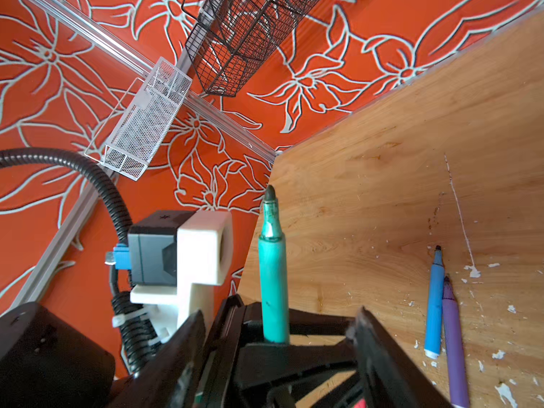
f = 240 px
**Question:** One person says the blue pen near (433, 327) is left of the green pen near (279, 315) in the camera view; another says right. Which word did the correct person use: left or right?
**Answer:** right

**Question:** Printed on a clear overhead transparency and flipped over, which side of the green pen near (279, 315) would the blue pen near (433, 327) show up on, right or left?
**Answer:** left

